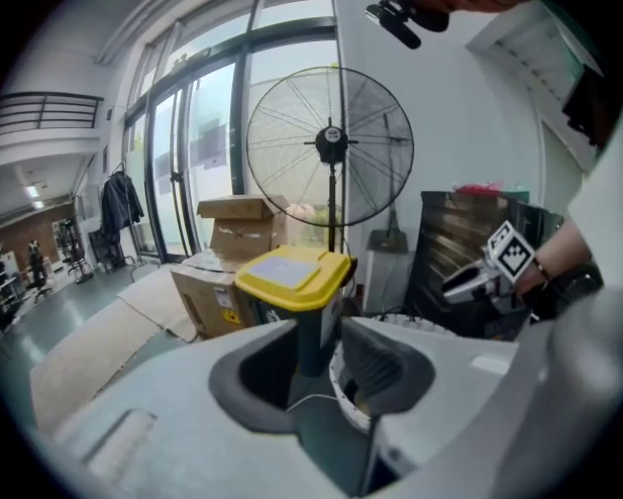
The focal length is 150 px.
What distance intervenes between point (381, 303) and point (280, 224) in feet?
2.85

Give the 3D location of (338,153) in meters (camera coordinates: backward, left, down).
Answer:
(-0.613, -0.124, -0.438)

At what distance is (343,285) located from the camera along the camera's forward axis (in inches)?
21.90

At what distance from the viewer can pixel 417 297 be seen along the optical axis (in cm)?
70.0

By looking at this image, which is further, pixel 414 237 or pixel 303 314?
pixel 414 237

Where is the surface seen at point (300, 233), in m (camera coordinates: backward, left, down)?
(-1.400, 0.103, -0.146)

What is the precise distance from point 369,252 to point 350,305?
44.9 centimetres

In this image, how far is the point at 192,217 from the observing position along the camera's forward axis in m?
1.47

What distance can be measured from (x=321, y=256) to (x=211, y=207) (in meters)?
0.77

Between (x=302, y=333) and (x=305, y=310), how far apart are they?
0.13 meters

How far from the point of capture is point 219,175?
1.29 meters

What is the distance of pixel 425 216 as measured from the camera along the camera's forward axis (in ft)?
2.10

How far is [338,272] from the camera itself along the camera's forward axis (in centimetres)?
53.8

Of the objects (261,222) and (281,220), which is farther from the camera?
(281,220)

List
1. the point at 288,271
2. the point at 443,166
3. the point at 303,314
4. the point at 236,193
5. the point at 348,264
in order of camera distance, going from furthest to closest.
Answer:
the point at 236,193
the point at 443,166
the point at 348,264
the point at 288,271
the point at 303,314

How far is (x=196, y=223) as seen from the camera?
153.7 cm

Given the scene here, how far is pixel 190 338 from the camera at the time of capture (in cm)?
76.1

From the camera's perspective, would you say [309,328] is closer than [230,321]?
Yes

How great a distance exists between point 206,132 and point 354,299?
6.972 feet

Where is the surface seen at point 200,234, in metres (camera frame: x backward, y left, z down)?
(-1.584, 1.332, -0.170)

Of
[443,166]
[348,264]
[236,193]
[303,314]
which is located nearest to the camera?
[303,314]

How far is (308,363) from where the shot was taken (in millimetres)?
557

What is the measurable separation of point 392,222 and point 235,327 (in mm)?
1029
